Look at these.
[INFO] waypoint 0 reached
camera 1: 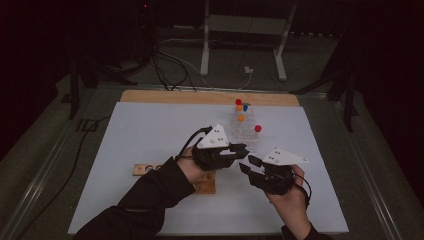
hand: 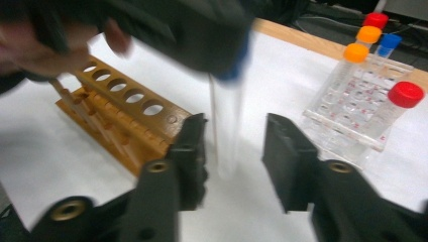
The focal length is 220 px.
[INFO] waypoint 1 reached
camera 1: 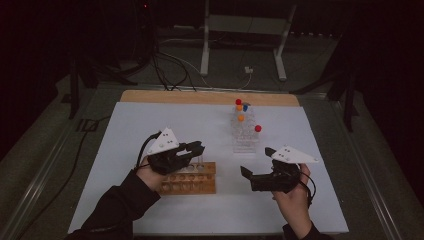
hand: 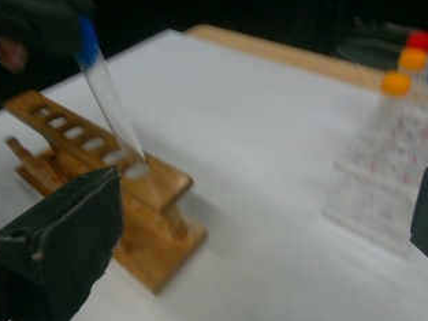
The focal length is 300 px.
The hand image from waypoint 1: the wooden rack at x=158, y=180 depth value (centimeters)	22.5
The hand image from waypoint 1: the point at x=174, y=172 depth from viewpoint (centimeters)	22.9
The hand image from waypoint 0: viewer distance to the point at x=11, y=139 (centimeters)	31.1
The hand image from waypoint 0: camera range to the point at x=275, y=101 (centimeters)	34.5
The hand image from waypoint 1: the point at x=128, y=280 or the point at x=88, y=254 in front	point at x=88, y=254
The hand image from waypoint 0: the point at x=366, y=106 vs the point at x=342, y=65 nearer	point at x=366, y=106
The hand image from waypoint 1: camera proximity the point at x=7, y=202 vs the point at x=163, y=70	point at x=7, y=202
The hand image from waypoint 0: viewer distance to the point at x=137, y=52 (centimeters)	44.5
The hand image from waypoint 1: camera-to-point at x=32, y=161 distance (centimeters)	29.0
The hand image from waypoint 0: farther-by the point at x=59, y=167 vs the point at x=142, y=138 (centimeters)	5.6
